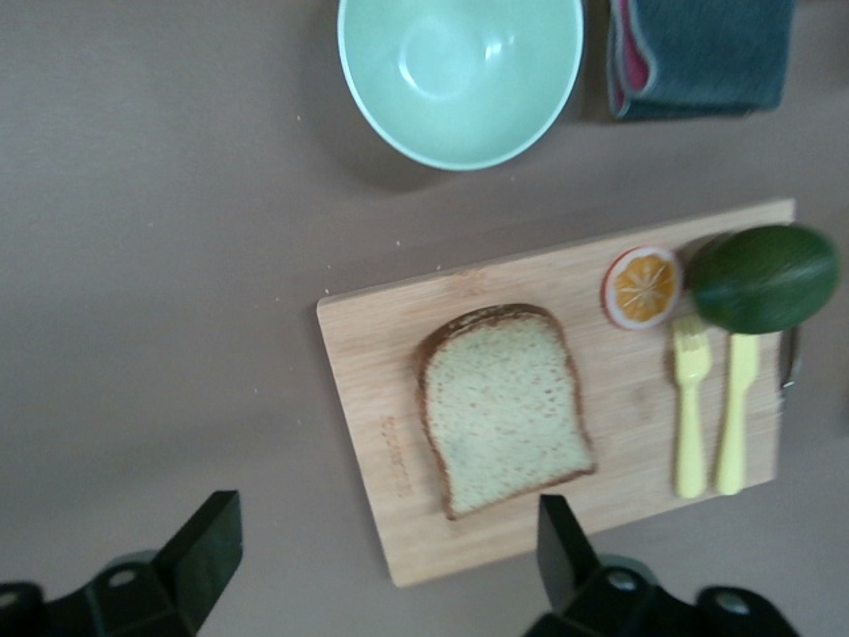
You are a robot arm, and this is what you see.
(1) Measure the sideways offset of the green bowl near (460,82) from the jaws. In centimeters, please. A rough figure will do.
Solution: right: 3
(2) Before grasping the orange slice, should you move the gripper right? Answer yes or no.
Solution: Yes
(3) Work out how the tool tip must move in its own frame to touch the cutting board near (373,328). In centimeters, please. A rough figure will do.
Solution: left: 2, up: 4, forward: 17
(4) In the wrist camera, up or down from the end effector centerline, how far is the green bowl (centimeters)? A rough figure will do.
Solution: up: 18
(5) Quick check: fingertips to the orange slice, along the approach axis, how far (centimeters)? A rough figure will do.
Solution: 19
(6) What forward advance puts the fingertips level with the green bowl (centimeters)? A rough figure will do.
Solution: 15
